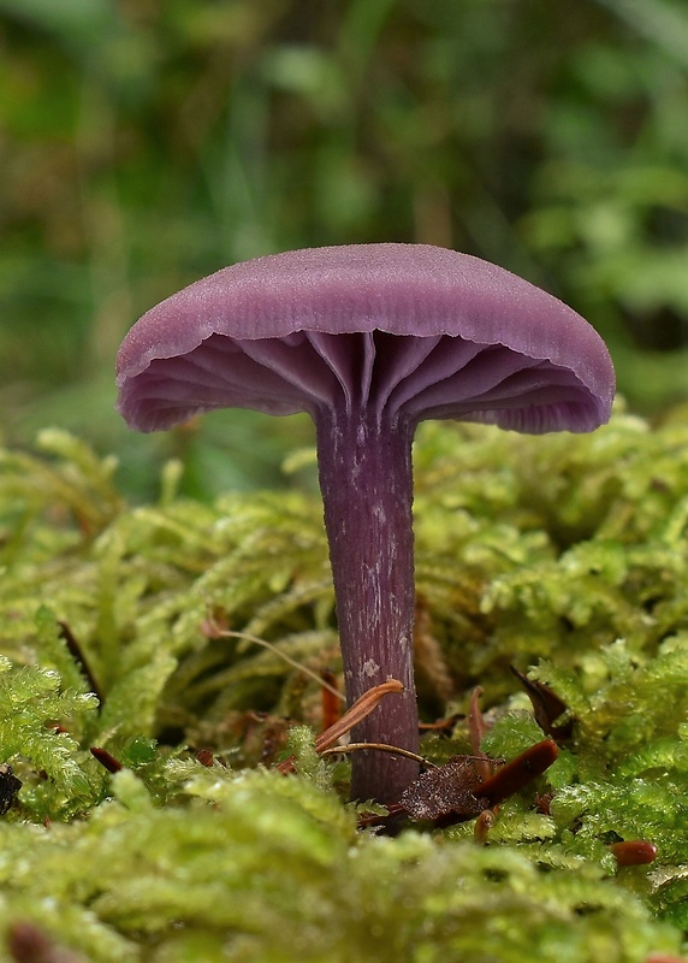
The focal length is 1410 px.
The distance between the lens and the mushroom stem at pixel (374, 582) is 5 in.
